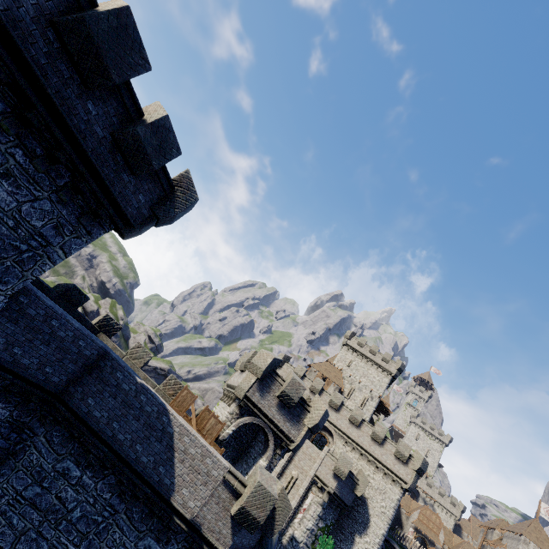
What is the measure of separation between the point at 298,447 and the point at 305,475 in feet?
43.9

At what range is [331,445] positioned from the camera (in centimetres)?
3400

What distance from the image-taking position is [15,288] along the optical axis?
8.57 meters

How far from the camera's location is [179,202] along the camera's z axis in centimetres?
1083

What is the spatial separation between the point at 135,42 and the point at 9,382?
13.4m

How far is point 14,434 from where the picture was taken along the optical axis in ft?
38.2

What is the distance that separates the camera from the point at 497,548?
181 ft

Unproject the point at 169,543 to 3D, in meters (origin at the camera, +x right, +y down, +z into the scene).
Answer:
(-4.76, 12.17, 12.42)

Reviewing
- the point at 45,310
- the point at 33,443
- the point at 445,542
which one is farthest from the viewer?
the point at 445,542

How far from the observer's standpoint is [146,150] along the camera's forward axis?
8.70m

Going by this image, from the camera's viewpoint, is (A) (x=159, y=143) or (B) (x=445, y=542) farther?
(B) (x=445, y=542)

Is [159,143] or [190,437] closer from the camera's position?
[159,143]

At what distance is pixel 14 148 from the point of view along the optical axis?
7.05m

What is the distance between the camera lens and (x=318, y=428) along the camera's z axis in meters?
19.8

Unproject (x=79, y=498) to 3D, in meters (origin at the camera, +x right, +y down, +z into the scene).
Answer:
(-8.45, 9.72, 11.89)

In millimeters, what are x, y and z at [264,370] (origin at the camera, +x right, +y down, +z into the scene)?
(-690, 6686, 19188)

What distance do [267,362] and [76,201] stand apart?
14944 mm

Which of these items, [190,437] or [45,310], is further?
[190,437]

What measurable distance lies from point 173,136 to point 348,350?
51261mm

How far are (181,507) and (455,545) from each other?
77141mm

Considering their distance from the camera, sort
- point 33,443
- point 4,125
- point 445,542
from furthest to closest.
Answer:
point 445,542 > point 33,443 > point 4,125

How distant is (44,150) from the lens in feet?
24.7

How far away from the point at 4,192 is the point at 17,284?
289 cm
